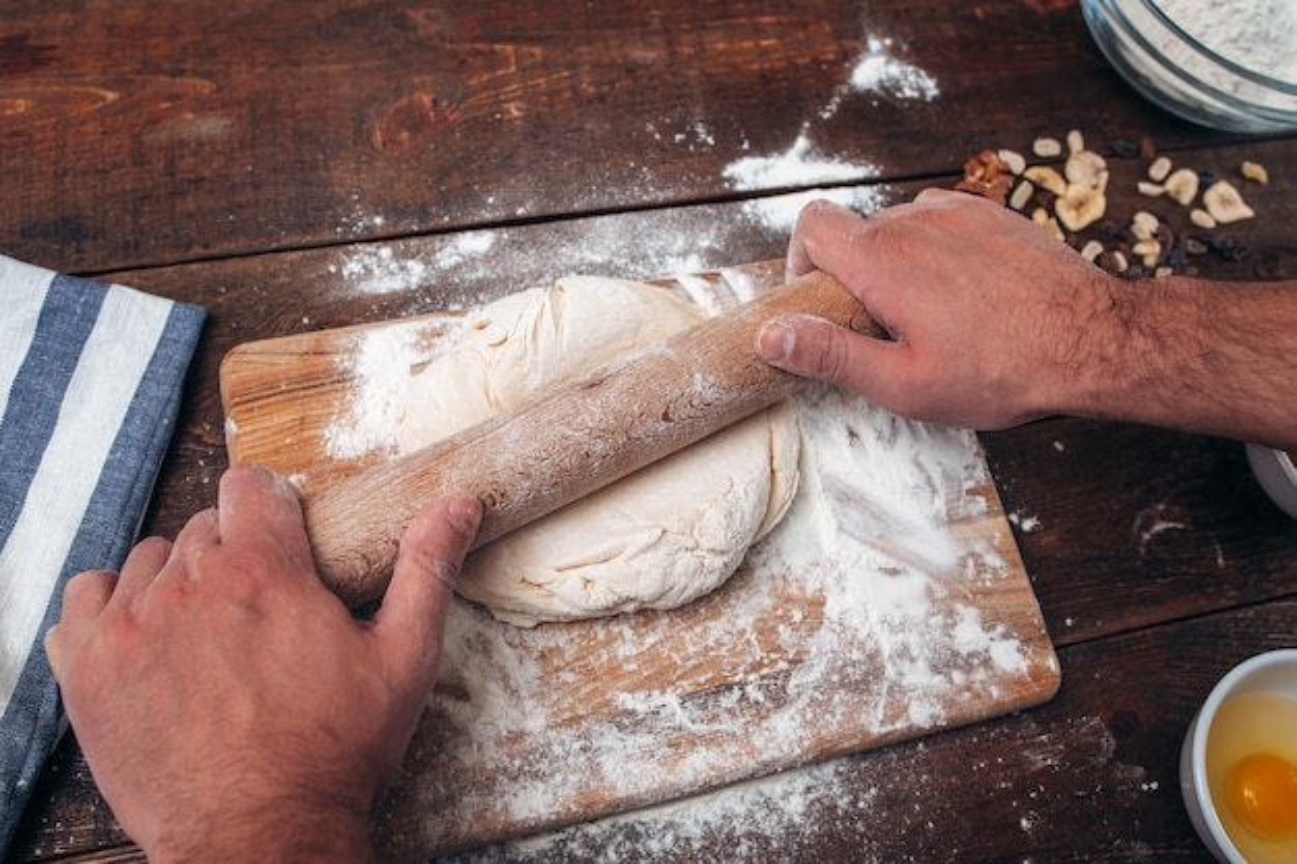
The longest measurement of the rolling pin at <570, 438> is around 28.7 cm.
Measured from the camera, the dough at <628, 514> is 65.2 cm away.
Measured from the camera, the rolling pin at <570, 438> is 61.0 cm away.
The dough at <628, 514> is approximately 18.9 cm in width.
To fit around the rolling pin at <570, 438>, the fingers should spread 5.2 cm.
